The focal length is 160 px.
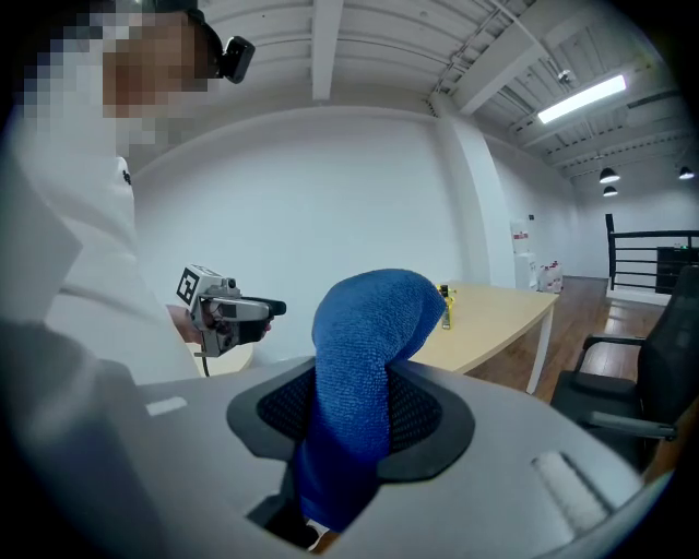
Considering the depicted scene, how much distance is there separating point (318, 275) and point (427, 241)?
1.067 m

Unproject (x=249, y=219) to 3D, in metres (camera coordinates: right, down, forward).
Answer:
(-0.846, -0.471, 1.206)

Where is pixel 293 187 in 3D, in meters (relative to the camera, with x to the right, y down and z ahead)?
(-0.492, -0.756, 1.253)

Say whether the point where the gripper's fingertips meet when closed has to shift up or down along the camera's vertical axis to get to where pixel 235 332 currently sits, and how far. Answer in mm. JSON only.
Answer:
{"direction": "down", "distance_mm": 45}

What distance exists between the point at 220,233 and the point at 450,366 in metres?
1.737

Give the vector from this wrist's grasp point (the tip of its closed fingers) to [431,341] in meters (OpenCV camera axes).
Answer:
(0.347, 0.220, 0.526)

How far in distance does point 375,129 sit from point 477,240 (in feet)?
5.076

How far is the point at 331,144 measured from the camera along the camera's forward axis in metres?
1.281

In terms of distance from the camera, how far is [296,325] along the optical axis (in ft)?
4.328

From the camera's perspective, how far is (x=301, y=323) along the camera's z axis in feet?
4.352

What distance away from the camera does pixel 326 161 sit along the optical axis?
50.55 inches

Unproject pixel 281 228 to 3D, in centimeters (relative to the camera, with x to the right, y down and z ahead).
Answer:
(-57.3, -39.2, 126.0)

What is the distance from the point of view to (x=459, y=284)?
53.61 inches

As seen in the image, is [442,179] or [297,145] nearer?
[297,145]

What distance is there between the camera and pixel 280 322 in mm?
1295

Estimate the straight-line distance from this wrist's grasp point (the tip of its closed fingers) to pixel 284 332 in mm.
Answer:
1387

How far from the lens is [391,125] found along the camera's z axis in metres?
1.366

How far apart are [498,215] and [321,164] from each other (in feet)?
6.142

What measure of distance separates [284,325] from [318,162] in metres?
1.453

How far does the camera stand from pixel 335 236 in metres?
1.340

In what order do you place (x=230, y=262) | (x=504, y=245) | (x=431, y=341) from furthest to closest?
(x=504, y=245) → (x=230, y=262) → (x=431, y=341)

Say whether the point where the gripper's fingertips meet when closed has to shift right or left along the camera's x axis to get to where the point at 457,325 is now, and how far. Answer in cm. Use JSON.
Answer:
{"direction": "right", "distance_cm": 51.0}

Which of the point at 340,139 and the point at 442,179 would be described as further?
the point at 442,179

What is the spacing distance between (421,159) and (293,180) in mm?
1301

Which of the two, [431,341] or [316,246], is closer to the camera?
[431,341]

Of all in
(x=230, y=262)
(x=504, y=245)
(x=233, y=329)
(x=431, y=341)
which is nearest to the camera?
(x=233, y=329)

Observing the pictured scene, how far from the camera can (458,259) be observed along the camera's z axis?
1.569 metres
